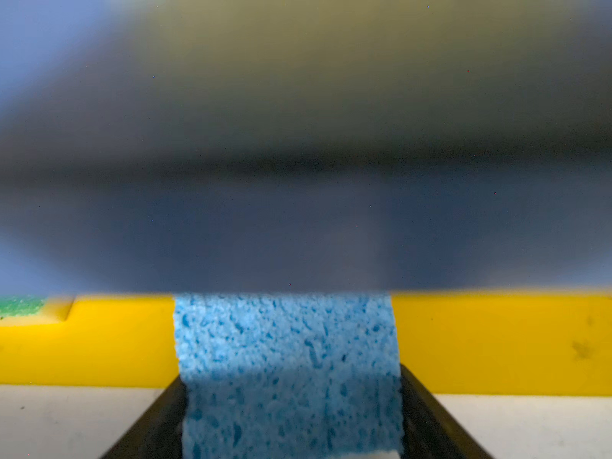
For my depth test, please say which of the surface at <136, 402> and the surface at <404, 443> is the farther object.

The surface at <136, 402> lies farther out.

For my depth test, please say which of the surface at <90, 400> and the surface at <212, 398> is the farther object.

The surface at <90, 400> lies farther out.

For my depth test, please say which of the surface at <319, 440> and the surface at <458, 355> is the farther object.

The surface at <458, 355> lies farther out.

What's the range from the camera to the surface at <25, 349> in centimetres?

12.9 cm.

